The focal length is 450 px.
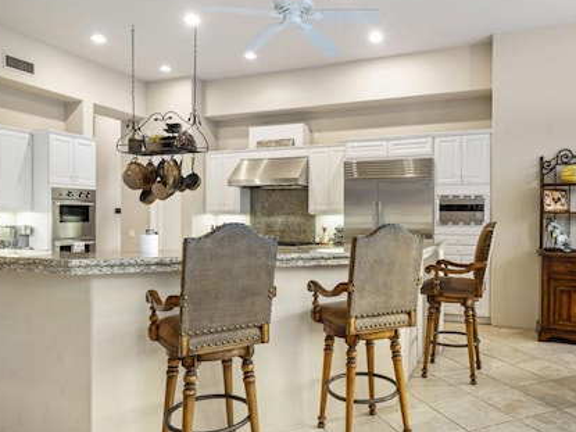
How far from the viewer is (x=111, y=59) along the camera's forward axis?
6.26 meters

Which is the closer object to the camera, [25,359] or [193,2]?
[25,359]

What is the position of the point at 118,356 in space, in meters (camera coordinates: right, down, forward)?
(-0.85, 0.71, 2.40)

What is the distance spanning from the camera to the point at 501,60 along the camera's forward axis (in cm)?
494

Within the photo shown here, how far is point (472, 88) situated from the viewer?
17.5 ft

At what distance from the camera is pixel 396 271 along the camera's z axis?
7.70 ft

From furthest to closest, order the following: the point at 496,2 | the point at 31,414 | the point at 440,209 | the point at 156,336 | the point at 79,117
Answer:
1. the point at 79,117
2. the point at 440,209
3. the point at 496,2
4. the point at 31,414
5. the point at 156,336

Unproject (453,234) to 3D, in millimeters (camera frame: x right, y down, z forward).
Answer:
(1990, 217, 5246)

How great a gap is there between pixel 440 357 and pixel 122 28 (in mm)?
4806

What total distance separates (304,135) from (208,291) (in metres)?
4.86

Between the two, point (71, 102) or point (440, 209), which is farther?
point (71, 102)

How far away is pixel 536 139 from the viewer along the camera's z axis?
15.7 ft

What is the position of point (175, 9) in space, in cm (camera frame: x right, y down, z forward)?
(-112, -210, 469)

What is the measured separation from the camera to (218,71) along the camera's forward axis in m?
6.70

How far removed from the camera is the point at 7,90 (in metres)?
5.93

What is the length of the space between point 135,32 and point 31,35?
124 cm

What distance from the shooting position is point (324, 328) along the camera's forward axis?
2677 millimetres

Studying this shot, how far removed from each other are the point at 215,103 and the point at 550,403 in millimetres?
5918

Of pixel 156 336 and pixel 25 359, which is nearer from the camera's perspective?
pixel 156 336

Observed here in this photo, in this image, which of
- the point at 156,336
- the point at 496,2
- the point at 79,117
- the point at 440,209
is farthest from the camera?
the point at 79,117

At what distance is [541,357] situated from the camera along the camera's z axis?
12.7ft

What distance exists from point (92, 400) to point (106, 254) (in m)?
0.74

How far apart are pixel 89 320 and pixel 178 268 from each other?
1.59ft
